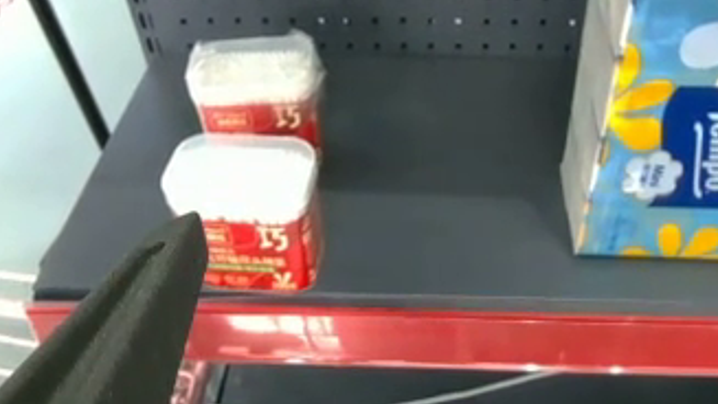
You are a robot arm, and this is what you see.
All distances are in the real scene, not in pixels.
**Distance, pixel 563,71 to pixel 119,36?**
About 1.438 m.

**Distance, pixel 31,207 to pixel 640,227?**
About 1.158 m.

**Distance, pixel 251,387 to pixel 554,209?**
About 0.540 m.

**Are the camera and pixel 396,194 separated by more than 1 m? Reply YES or NO.**
NO.

